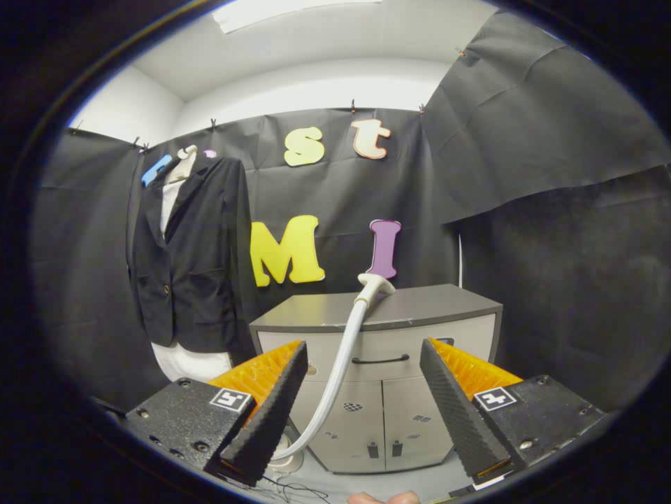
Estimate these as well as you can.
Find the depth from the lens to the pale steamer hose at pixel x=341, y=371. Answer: 33.7 centimetres
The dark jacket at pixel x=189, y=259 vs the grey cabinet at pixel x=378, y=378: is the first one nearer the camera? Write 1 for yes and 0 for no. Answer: 0
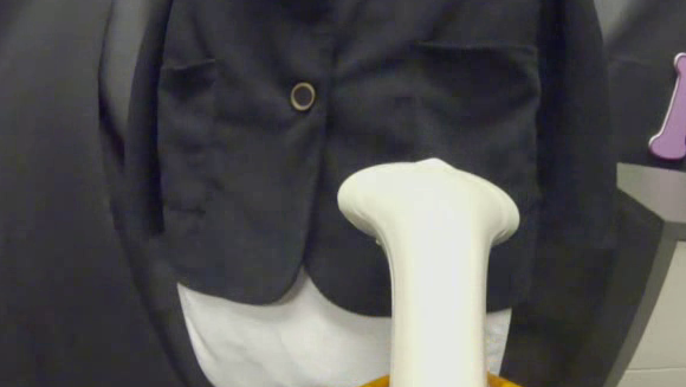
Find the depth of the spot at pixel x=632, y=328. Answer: 22.7 centimetres
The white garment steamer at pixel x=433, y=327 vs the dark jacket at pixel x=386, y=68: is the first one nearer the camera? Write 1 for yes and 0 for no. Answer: 1
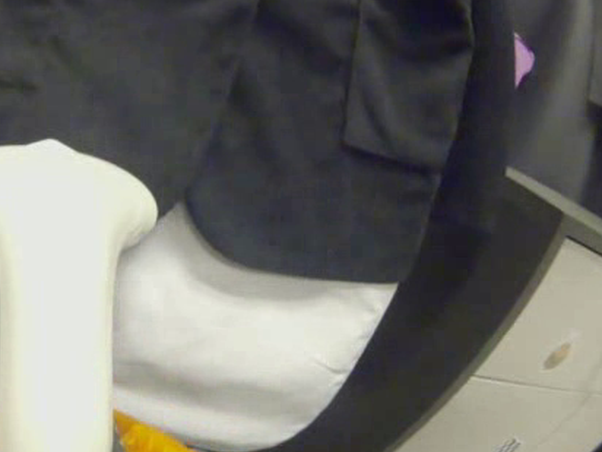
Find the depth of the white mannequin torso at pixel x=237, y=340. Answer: 31.0 centimetres
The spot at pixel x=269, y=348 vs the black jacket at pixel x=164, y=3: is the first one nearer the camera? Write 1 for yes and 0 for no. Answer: 0
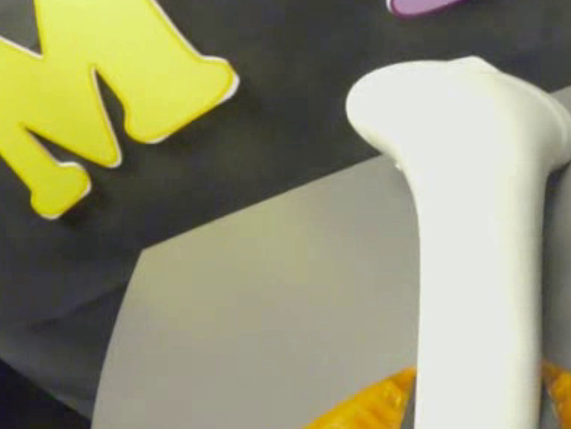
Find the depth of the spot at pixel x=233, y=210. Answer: 64.2 centimetres
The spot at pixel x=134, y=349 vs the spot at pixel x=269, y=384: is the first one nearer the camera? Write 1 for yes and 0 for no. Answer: 0
